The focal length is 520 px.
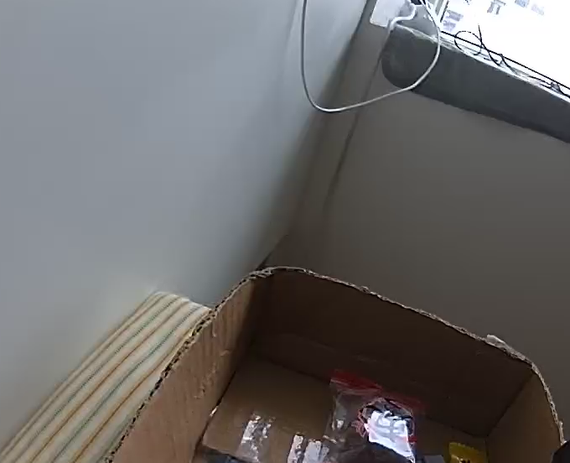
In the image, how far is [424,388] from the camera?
0.275 metres

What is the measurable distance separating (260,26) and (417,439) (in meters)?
0.289

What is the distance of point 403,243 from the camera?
720mm

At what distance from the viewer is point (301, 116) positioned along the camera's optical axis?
1.821 feet

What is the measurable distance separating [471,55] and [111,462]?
0.634 m

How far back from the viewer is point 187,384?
0.203 meters

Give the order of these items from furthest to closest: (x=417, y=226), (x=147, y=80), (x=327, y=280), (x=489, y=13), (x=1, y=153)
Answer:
1. (x=489, y=13)
2. (x=417, y=226)
3. (x=327, y=280)
4. (x=147, y=80)
5. (x=1, y=153)

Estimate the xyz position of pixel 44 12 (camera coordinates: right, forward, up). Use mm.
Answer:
(-82, 153, 79)

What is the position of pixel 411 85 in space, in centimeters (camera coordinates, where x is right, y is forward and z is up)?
(15.8, 63.5, 19.3)

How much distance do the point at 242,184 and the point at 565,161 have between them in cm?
43.2

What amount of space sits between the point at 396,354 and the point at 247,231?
0.286 meters

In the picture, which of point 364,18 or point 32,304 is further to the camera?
point 364,18

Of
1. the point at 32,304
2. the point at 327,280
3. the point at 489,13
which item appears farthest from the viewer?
the point at 489,13

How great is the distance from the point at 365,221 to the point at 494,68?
0.922 feet

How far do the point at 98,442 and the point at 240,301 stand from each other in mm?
98

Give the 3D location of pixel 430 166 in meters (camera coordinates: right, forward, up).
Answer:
(0.192, 0.673, 0.092)

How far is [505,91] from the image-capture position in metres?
0.609

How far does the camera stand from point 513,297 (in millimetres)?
686

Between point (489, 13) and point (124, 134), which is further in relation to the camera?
point (489, 13)

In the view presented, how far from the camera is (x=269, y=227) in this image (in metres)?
0.629

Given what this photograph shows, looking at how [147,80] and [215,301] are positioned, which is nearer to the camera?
[147,80]

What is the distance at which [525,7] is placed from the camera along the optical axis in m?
1.192

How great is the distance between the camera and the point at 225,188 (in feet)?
1.368
